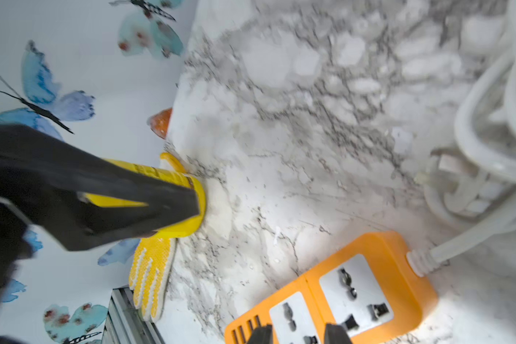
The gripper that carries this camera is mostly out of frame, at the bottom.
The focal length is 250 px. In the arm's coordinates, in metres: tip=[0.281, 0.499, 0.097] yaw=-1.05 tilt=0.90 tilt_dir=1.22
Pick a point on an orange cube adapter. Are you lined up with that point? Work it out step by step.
Orange cube adapter: pixel (363, 291)
Spot straight below the gripper: (353, 316)
Error right in the image ≈ 0.006 m
Error up in the image ≈ 0.013 m
Image right, in the arm's axes = (cos(yaw), sin(yaw)) = (cos(-1.05), sin(-1.05)) = (0.498, -0.867)
Image up, in the arm's axes = (-sin(yaw), cos(yaw)) = (0.867, 0.498)
Move = error right × image right + error up × image up = 0.006 × (0.498, -0.867) + 0.013 × (0.867, 0.498) = (0.014, 0.001) m
New position = tip + move = (0.281, 0.499) + (0.014, 0.001) = (0.295, 0.500) m
Length of the move = √(0.014² + 0.001²) = 0.014 m
Lined up (within 0.02 m)? 0.014 < 0.02, so yes
